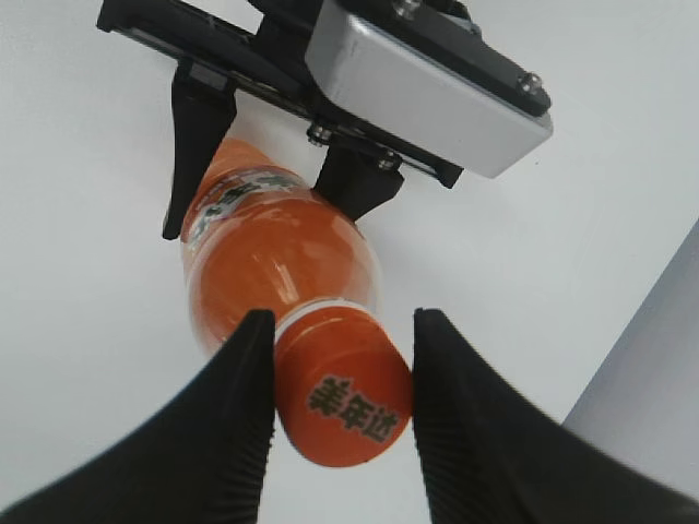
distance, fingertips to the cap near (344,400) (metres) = 0.02
